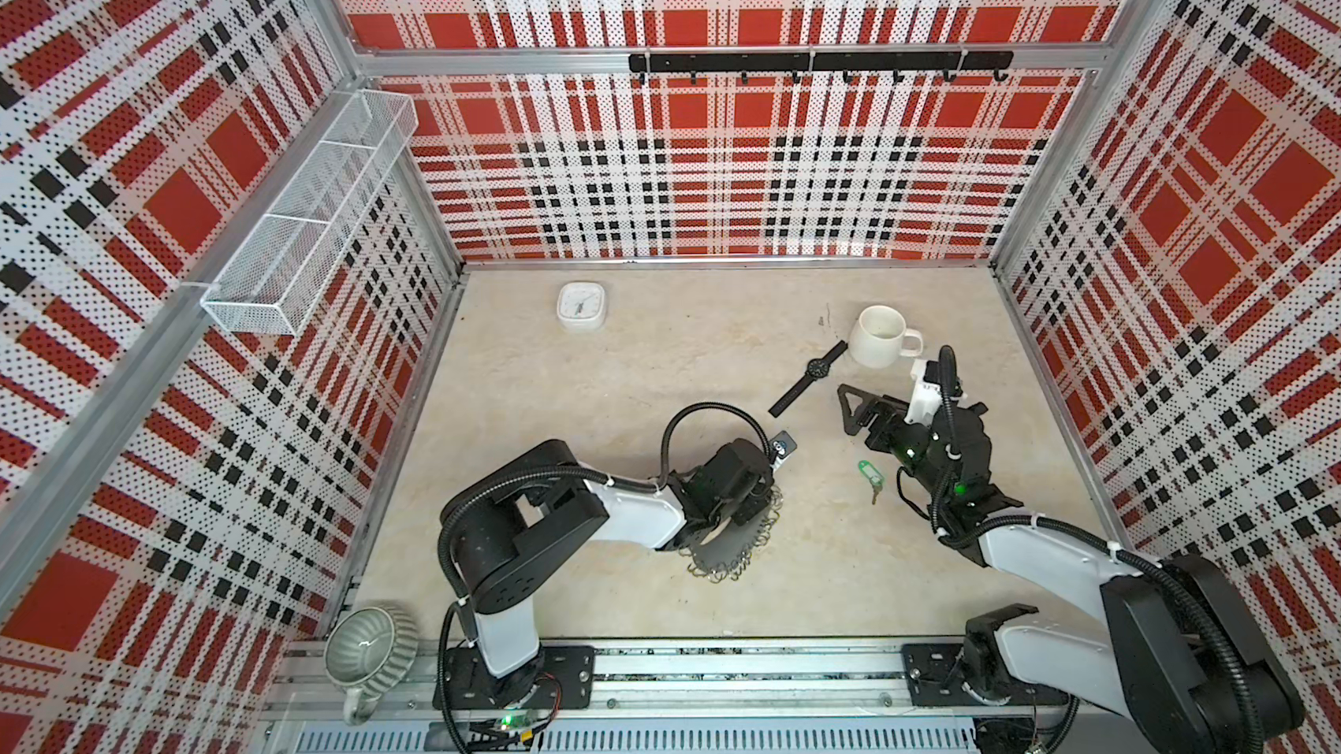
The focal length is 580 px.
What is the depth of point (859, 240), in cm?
127.7
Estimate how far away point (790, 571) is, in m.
0.846
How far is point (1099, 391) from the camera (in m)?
0.982
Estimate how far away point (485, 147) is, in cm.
107.6
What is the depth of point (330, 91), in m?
0.890
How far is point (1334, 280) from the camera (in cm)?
61.2
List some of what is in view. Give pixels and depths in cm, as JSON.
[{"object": "silver keyring with chain", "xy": [717, 564], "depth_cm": 83.8}, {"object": "green tagged key", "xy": [872, 474], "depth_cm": 93.1}, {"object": "white wire mesh basket", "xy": [264, 288], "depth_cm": 69.0}, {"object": "black wrist watch", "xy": [817, 369], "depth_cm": 106.5}, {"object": "black hook rail", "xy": [798, 64], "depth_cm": 91.6}]
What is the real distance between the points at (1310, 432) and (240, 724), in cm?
128.5
